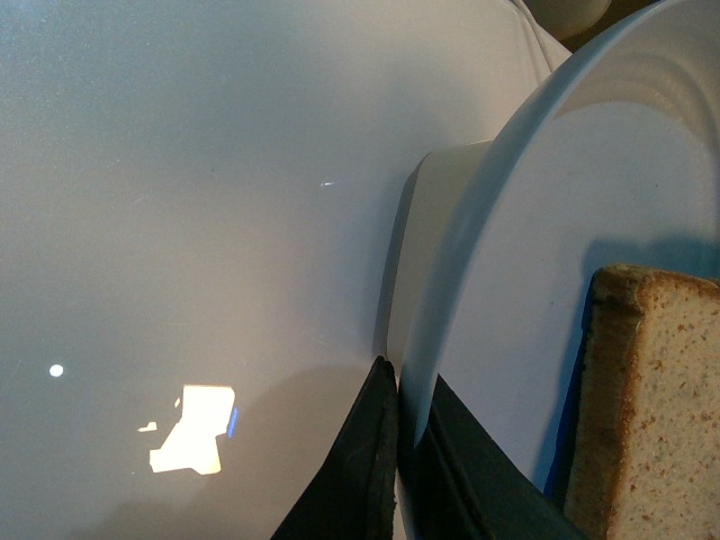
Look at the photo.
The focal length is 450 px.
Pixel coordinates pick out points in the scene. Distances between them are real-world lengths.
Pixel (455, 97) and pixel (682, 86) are 39.7 cm apart.
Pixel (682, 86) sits 13.5 cm from the camera.
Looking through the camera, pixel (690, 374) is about 13.3 cm away.
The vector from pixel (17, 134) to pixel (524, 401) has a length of 33.7 cm.
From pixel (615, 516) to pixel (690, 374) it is 4.8 cm.
